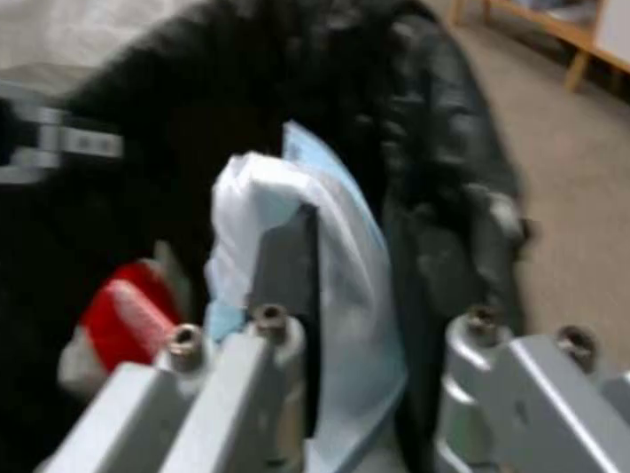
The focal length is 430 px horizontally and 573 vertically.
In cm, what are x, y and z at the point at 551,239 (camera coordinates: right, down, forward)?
(54.8, 0.4, 99.4)

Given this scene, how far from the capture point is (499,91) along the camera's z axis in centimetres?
157.2

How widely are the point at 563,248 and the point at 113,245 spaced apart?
3.265 ft

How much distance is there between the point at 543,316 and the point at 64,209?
84.4cm

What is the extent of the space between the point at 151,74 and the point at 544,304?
2.750ft

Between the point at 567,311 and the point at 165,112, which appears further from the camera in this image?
the point at 567,311

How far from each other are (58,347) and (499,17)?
2.443m

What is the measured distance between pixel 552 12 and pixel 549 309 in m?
1.133

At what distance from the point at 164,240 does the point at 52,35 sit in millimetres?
453

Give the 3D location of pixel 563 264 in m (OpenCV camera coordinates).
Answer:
(0.539, 0.046, 0.932)

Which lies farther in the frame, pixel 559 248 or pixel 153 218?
pixel 559 248

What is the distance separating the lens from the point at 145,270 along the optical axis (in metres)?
0.244

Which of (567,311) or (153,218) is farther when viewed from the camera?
(567,311)

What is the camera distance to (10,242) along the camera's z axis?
21.7cm

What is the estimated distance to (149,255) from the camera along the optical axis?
0.848 ft

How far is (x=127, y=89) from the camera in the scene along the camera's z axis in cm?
23.7

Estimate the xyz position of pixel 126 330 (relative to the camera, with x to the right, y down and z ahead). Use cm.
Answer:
(-9.6, 3.6, 21.9)

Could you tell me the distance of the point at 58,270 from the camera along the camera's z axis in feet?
0.765

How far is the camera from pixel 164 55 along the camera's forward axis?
0.232 meters

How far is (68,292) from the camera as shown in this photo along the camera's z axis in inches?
9.36

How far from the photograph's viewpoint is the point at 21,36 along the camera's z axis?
562 mm
